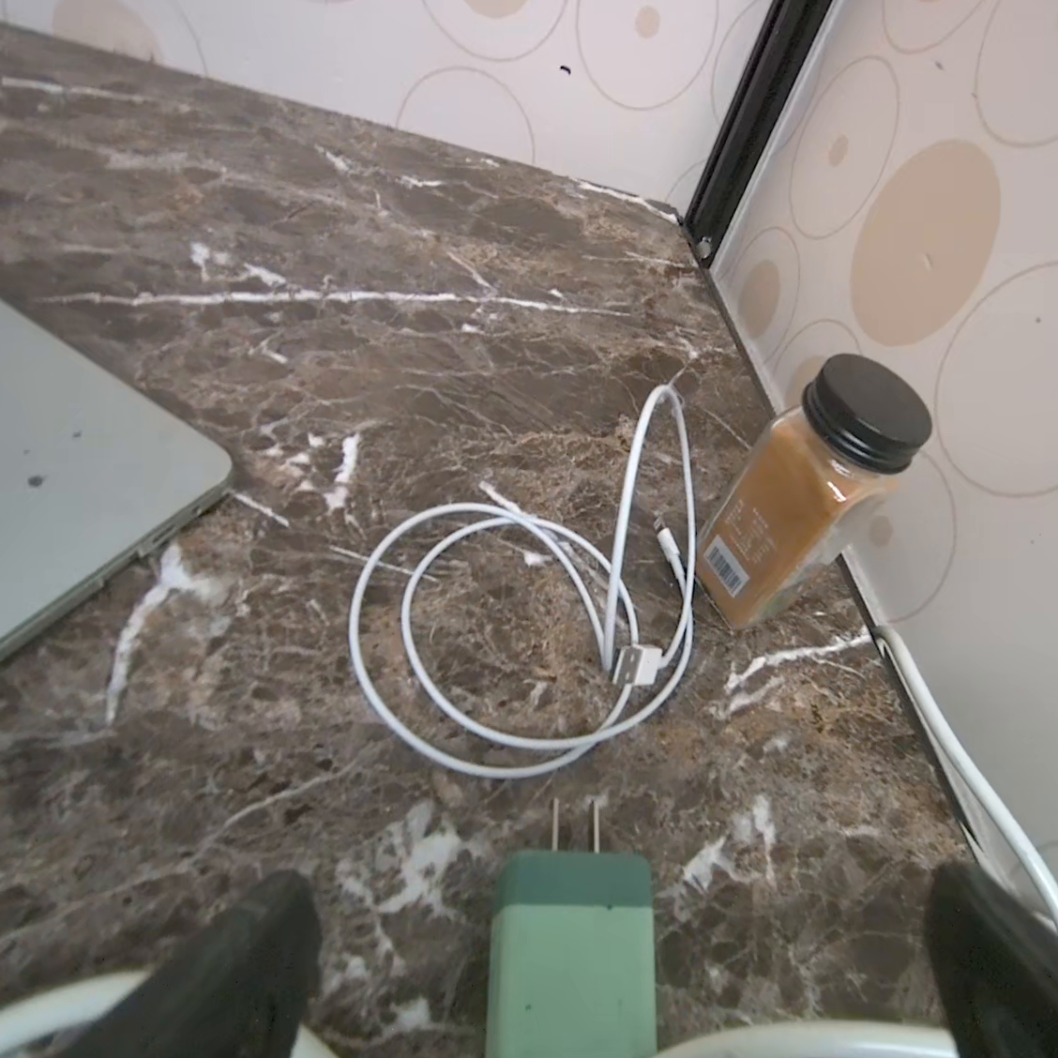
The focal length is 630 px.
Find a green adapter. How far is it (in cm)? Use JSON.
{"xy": [570, 979], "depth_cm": 16.0}
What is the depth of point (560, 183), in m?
0.47
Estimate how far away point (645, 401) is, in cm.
34.0
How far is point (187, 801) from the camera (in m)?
0.17
